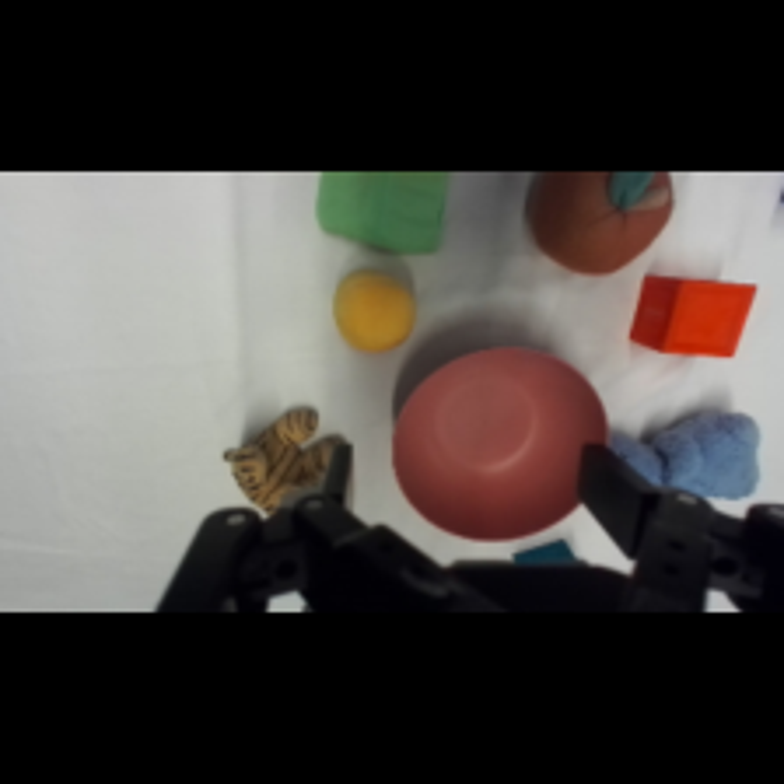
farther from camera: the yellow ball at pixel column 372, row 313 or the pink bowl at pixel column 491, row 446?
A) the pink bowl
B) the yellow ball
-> A
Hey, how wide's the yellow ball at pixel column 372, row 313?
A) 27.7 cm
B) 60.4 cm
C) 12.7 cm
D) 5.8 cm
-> D
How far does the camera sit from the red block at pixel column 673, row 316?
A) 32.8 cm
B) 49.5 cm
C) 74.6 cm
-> A
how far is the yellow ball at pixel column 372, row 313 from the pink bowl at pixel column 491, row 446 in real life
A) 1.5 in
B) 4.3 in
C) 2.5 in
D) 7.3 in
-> D
